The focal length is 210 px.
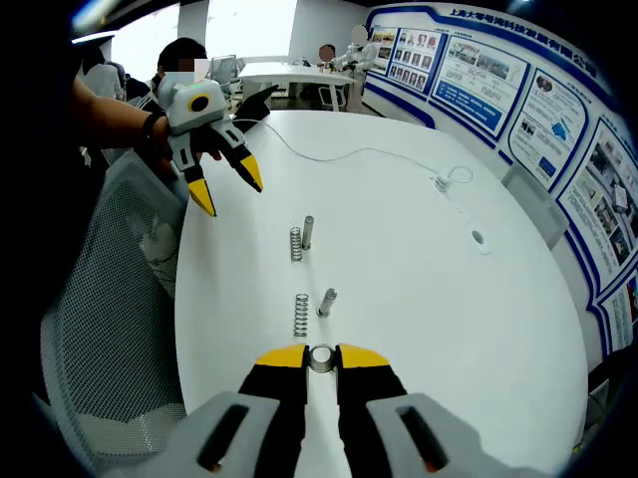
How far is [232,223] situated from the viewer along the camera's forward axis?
1.040ft

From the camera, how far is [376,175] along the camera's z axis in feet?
1.516

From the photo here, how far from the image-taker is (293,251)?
296 millimetres

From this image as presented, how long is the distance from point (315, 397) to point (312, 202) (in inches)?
12.10

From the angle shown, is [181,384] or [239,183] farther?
[239,183]

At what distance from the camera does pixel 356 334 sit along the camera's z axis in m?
0.242

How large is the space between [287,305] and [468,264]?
34.5 cm

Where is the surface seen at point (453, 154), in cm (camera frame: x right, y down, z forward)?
(55.2, -38.3, 70.7)

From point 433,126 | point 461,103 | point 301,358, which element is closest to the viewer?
point 301,358

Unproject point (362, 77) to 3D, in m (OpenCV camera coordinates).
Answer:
(0.457, -1.948, 1.827)

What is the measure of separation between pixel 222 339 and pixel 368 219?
0.298 m

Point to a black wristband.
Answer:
(150, 125)

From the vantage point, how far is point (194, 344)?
19.9cm

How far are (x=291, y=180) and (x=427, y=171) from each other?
0.401 m

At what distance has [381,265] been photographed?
31.1 cm

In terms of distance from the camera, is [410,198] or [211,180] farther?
[410,198]

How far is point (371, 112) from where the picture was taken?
11.127 feet

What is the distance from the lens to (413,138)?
0.697 m
